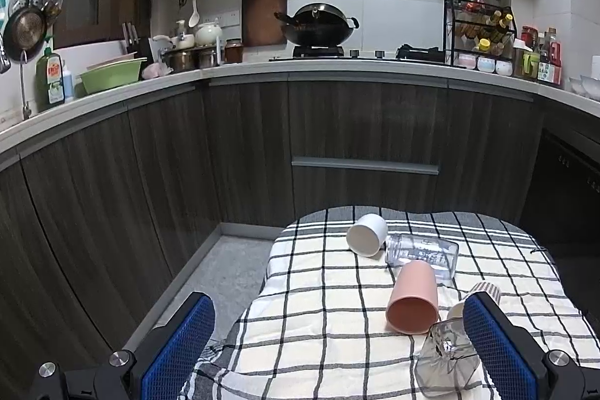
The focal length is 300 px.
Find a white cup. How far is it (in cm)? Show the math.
Location: (368, 233)
Opposite edges: (353, 250), (384, 219)
Apparent span = √((384 − 353)² + (250 − 219)²) = 44 px
Physical span ≈ 8.6 cm
Depth = focal length × physical span ÷ apparent span = 300 × 8.6 ÷ 44 = 58.6 cm
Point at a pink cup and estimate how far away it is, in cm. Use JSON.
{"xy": [411, 310], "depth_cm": 41.0}
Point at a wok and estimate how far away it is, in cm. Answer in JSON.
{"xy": [318, 23], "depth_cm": 109.6}
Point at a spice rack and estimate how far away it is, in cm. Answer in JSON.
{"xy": [466, 19], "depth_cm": 117.5}
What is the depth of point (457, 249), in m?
0.493
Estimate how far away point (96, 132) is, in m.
0.613
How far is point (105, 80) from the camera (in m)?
0.858
